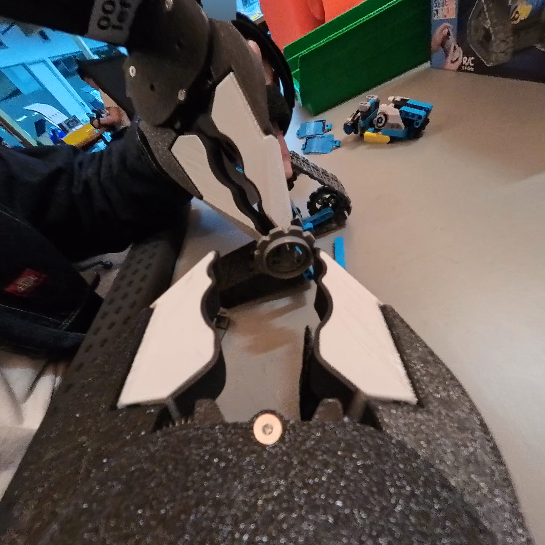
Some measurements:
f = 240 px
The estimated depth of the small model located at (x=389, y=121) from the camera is 0.312 m.
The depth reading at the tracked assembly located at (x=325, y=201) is 0.252 m.
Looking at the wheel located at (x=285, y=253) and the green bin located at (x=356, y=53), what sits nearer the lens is the wheel.
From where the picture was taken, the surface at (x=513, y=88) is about 0.305 m away.
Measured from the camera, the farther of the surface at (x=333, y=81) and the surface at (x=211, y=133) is the surface at (x=333, y=81).
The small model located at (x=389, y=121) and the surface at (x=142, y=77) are 0.290 m apart.
